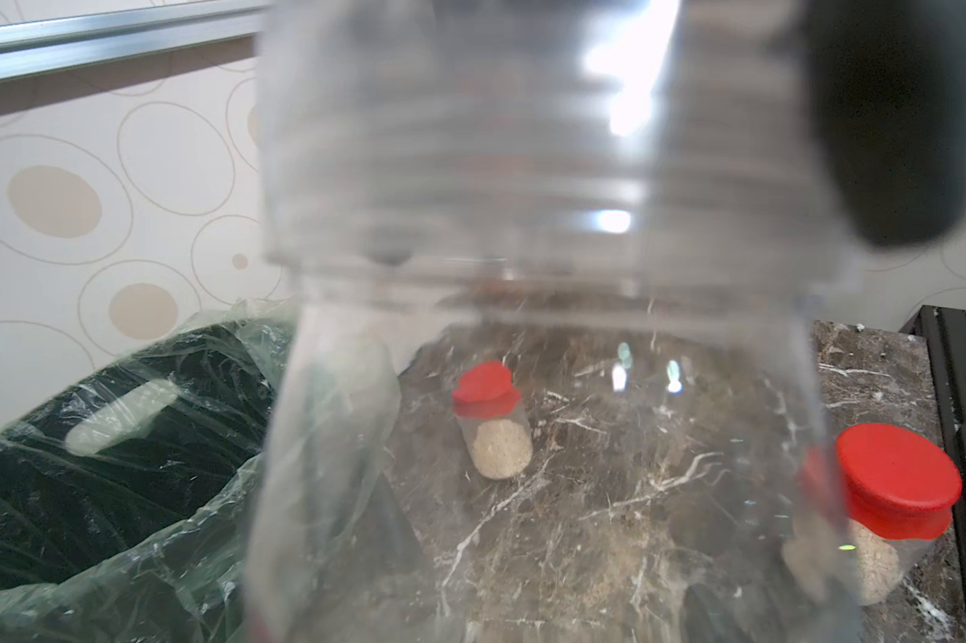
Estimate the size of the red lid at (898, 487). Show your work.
Physical size ~ 7.0 cm
Endpoints: (898, 427), (898, 539)
Size in pixels = 539 - 427 = 112 px
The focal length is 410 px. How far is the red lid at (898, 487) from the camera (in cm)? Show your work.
Depth = focal length * physical size / size in pixels = 410 * 7.0 / 112 = 25.6 cm
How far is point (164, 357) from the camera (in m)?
0.29
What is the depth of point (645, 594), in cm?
33.1
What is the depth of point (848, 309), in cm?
60.9
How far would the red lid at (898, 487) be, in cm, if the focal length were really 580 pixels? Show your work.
Depth = focal length * physical size / size in pixels = 580 * 7.0 / 112 = 36.2 cm
